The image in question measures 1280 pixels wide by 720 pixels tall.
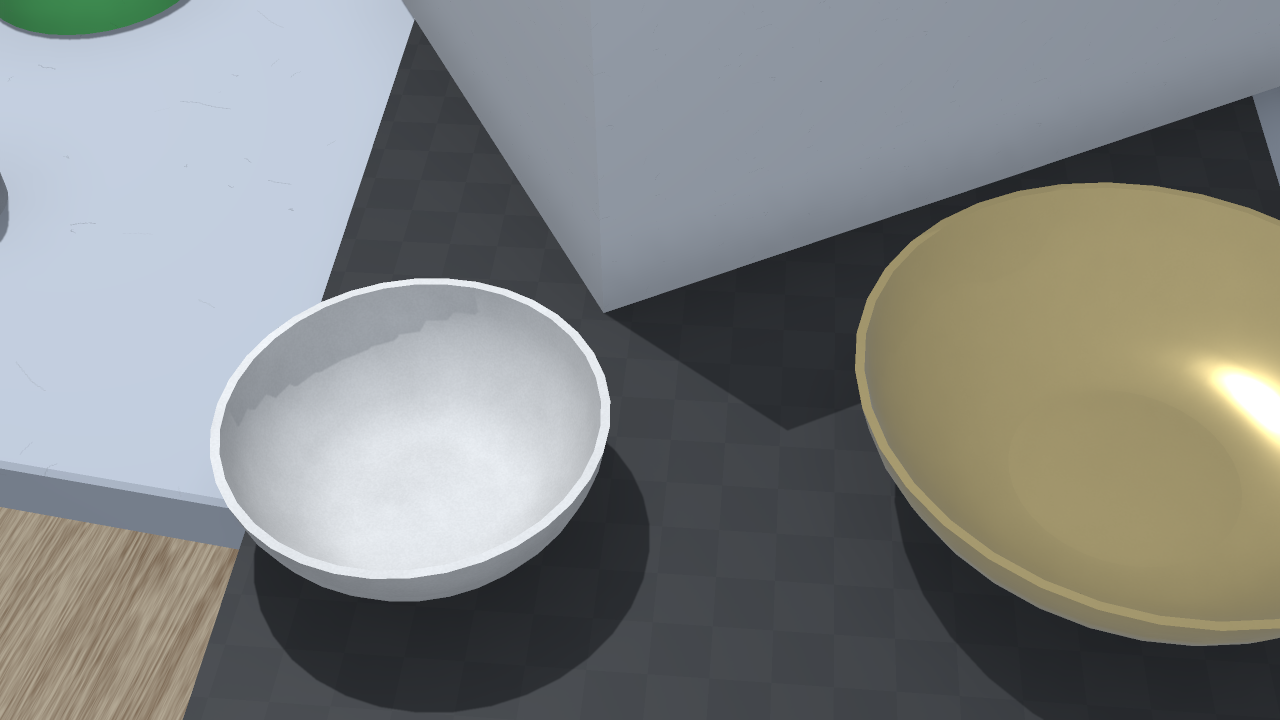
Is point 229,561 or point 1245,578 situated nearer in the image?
point 1245,578

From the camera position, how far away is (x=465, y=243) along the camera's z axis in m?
0.611

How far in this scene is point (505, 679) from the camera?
0.473 metres

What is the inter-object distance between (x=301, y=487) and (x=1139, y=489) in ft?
0.921

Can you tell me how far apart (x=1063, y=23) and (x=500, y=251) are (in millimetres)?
234

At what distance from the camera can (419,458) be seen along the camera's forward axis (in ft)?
1.738

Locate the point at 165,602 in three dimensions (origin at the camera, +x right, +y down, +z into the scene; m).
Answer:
(-0.417, 0.213, 1.349)

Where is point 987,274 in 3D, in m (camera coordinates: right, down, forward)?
(0.125, -0.031, 0.552)

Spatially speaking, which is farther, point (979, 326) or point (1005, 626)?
point (979, 326)

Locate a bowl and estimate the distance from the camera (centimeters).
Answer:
(1092, 403), 54.3 centimeters

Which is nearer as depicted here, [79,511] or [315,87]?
[79,511]

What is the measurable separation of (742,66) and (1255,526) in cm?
22.9

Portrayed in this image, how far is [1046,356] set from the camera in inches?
21.83

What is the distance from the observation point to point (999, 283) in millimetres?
554

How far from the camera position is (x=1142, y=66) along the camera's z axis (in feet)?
2.048

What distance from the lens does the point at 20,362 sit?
57.2cm

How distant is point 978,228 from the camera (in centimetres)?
54.5

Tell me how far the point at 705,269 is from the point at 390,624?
0.621 ft
